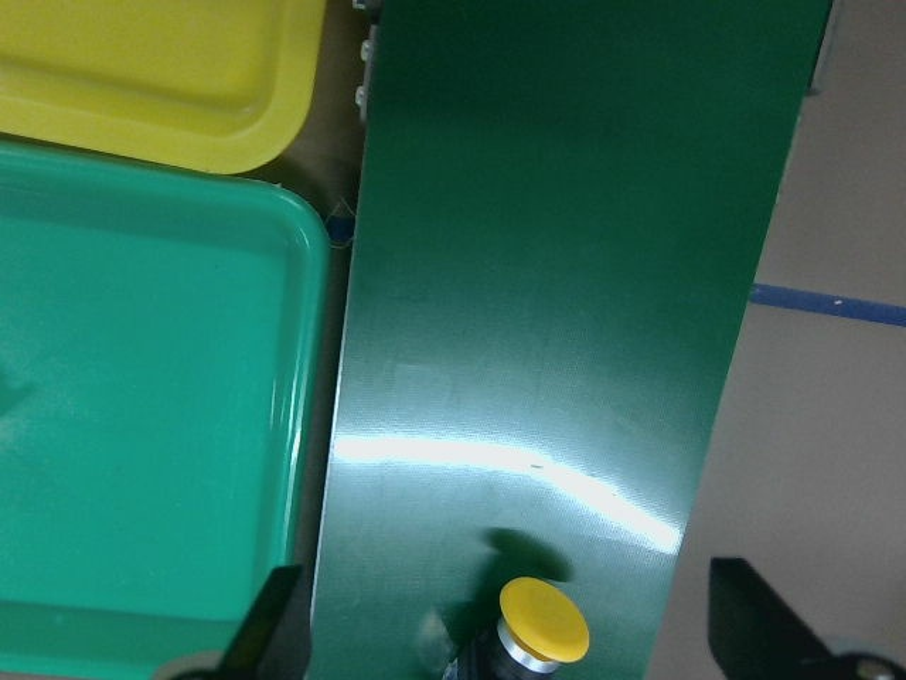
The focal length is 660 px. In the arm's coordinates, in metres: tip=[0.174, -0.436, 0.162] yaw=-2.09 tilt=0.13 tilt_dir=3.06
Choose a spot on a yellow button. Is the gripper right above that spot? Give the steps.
Yellow button: at (548, 626)
Where the gripper would land: (472, 433)
Error right in the image ≈ 0.026 m
Error up in the image ≈ -0.073 m
Image right, in the arm's axes = (cos(yaw), sin(yaw)) = (cos(-2.09), sin(-2.09)) = (-0.496, -0.868)
Image up, in the arm's axes = (-sin(yaw), cos(yaw)) = (0.868, -0.496)
Move = error right × image right + error up × image up = 0.026 × (-0.496, -0.868) + (-0.073) × (0.868, -0.496) = (-0.076, 0.014) m
Goal = tip + move = (0.174, -0.436) + (-0.076, 0.014) = (0.098, -0.422) m
Distance to move = √((-0.076)² + 0.014²) = 0.077 m
Lined up (within 0.02 m)? 0.077 ≥ 0.02, so no
